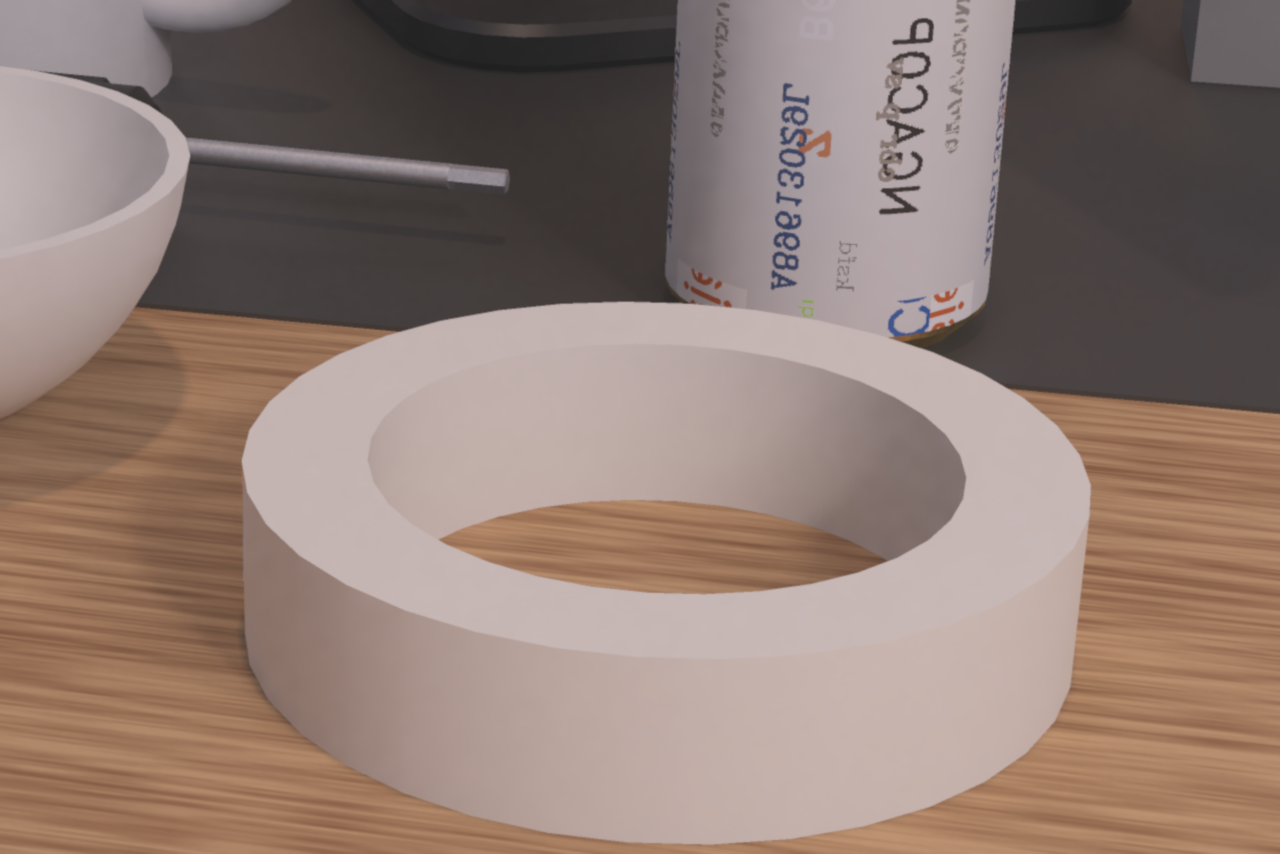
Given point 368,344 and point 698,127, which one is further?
point 698,127

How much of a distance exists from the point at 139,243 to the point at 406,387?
0.162 feet

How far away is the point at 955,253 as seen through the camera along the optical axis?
46.9cm

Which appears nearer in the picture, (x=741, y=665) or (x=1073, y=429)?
(x=741, y=665)

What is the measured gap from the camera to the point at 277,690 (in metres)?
0.363

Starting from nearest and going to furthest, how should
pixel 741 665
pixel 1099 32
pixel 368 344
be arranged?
pixel 741 665
pixel 368 344
pixel 1099 32

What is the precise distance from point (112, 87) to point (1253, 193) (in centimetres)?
21.0

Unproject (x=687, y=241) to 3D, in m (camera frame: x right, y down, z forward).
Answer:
(0.008, -0.030, 0.475)

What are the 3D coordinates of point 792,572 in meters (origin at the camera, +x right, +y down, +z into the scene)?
(0.021, 0.020, 0.404)

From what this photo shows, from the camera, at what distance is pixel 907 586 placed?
1.144ft

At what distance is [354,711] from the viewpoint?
0.349 meters

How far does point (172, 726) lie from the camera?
0.360 meters

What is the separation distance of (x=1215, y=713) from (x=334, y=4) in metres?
0.330

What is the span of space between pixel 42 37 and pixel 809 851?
27.8 centimetres

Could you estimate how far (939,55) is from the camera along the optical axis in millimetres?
451

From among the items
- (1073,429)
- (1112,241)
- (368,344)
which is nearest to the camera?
(368,344)

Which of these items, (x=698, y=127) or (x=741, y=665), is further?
(x=698, y=127)

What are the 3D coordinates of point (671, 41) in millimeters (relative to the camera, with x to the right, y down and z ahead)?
(6, -79, 611)

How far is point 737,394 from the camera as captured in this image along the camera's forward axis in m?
0.415

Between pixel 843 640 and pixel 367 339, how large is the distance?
0.158m

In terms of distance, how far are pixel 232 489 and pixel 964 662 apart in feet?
0.406

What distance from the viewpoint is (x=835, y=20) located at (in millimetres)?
446

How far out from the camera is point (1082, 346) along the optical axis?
481 millimetres
